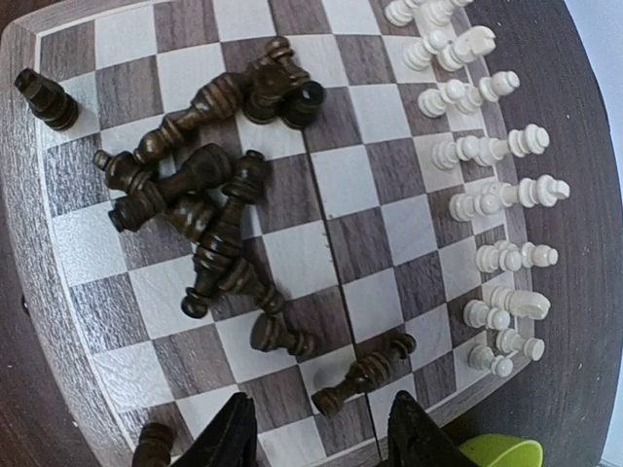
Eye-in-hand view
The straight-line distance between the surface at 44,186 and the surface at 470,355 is 0.242 m.
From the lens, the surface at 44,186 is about 0.108 m away.
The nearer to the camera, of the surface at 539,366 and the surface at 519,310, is the surface at 519,310.
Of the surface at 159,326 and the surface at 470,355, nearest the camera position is the surface at 159,326.
